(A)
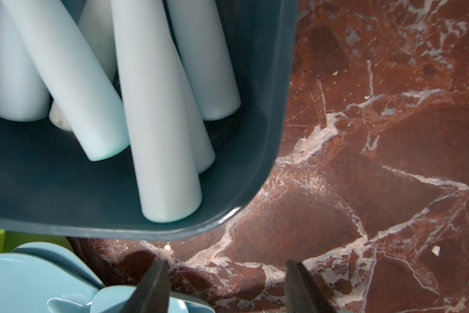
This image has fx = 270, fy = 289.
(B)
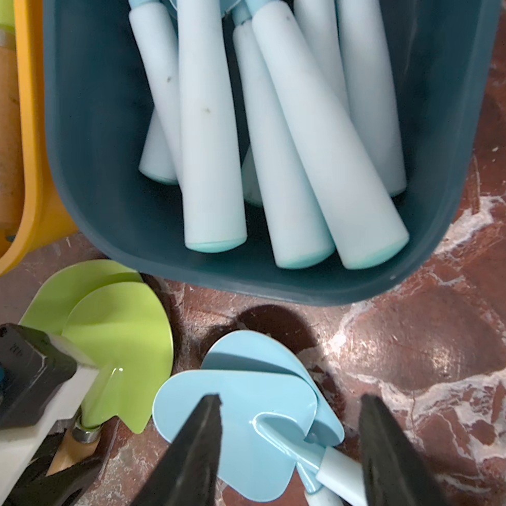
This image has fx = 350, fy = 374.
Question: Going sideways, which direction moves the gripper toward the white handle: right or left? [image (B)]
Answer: Right.

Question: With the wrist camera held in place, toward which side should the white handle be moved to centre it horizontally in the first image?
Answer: Right.

